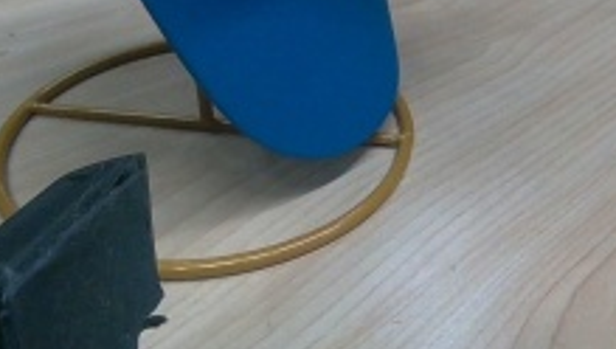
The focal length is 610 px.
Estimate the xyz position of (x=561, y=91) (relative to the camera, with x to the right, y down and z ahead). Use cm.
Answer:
(11.5, -3.8, 26.8)

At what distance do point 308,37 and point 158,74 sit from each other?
110 millimetres

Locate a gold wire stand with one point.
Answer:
[209,268]

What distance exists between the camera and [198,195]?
8.51 inches

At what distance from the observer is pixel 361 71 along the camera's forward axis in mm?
217

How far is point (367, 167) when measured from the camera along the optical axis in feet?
0.744

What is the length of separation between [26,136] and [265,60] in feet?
0.376

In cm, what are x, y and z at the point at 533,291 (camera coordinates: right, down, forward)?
(6.7, 3.5, 17.8)

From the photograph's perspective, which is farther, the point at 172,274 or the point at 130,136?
the point at 130,136

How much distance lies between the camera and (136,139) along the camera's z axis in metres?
0.245

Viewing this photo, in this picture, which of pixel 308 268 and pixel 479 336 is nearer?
pixel 479 336

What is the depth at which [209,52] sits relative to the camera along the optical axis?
7.12 inches

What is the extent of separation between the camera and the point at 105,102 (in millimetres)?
268

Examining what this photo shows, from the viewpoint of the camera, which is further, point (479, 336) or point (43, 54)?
point (43, 54)

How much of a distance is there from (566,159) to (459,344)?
0.102 metres

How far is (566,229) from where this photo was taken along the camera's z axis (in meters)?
0.198

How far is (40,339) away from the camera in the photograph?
67mm

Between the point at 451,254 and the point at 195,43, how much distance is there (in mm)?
101
